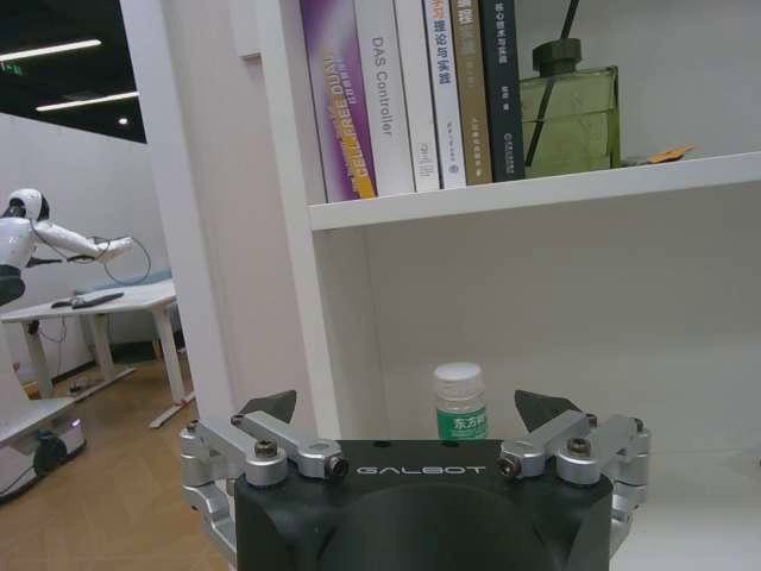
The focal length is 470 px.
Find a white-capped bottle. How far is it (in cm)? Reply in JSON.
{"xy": [460, 402], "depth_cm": 36.5}
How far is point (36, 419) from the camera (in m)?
2.25
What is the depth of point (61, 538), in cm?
179.7
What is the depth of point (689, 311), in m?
0.55
